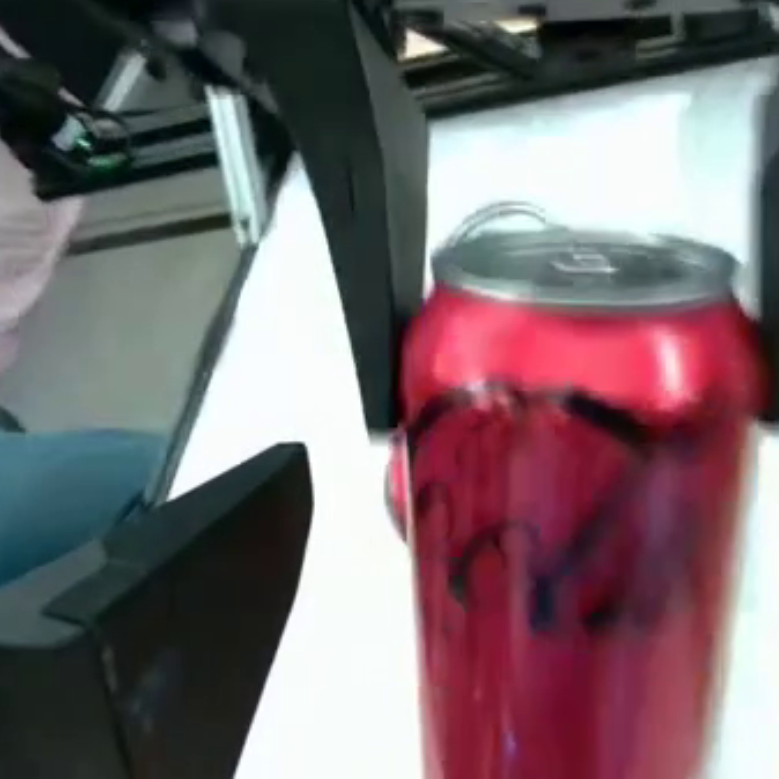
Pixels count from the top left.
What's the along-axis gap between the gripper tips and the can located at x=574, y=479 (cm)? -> 0.7 centimetres
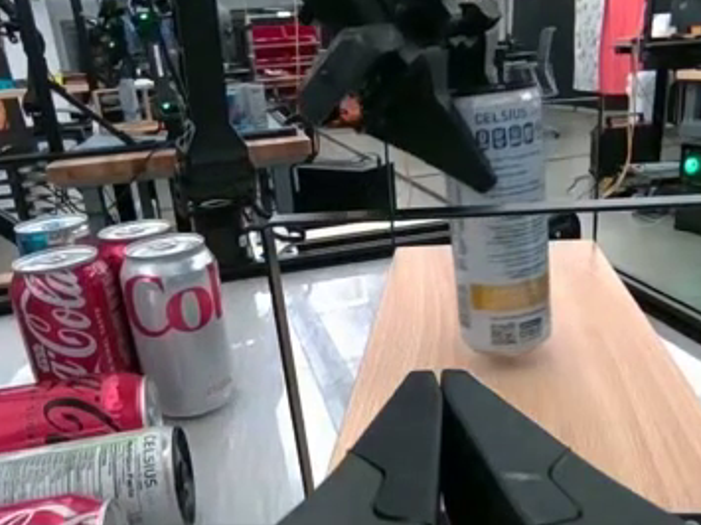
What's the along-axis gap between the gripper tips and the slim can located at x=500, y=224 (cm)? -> 25.6 centimetres
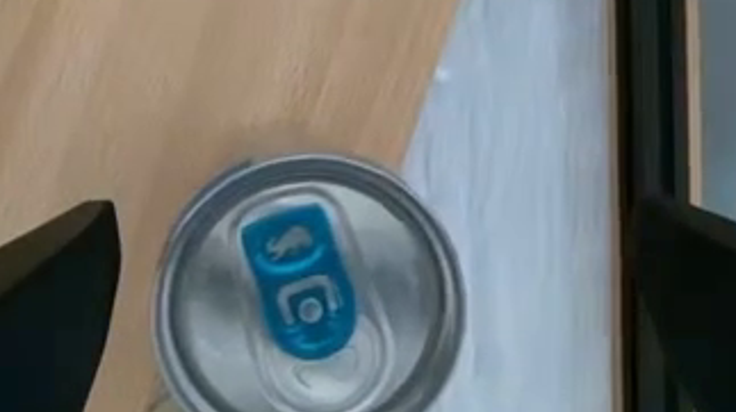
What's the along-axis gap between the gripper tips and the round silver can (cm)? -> 0.7 centimetres
